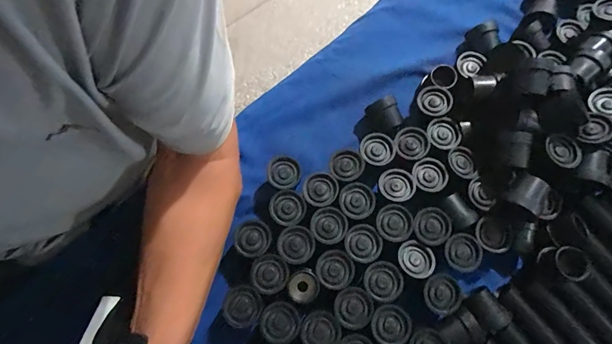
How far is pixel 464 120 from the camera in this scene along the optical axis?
0.378m

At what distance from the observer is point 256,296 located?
1.060ft

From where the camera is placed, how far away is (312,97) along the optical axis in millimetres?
418

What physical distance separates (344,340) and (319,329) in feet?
0.077

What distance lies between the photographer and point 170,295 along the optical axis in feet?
0.966

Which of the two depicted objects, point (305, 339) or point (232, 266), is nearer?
point (305, 339)

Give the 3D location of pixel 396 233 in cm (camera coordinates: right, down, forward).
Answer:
(8.6, 5.9, 34.0)

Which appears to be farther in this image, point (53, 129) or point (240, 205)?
point (240, 205)

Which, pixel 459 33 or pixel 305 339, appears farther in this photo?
pixel 459 33

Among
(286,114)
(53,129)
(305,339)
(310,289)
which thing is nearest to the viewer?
(53,129)

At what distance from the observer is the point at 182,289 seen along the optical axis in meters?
0.298

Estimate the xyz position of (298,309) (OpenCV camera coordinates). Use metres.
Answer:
(-0.007, 0.124, 0.321)

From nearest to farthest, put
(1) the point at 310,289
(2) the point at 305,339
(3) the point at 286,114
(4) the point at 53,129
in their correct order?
(4) the point at 53,129 → (2) the point at 305,339 → (1) the point at 310,289 → (3) the point at 286,114

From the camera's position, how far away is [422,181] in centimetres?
36.0

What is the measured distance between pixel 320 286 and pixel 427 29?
34.1 centimetres

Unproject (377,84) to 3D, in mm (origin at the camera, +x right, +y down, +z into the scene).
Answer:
(84, -103, 422)

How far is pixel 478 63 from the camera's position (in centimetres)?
40.2

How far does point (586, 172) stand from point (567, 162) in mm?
17

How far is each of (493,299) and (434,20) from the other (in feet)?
1.093

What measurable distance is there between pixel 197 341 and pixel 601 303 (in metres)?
0.383

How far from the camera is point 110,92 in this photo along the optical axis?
0.705ft

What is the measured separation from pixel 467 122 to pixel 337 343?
0.255 metres

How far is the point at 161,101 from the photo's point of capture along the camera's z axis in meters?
0.220
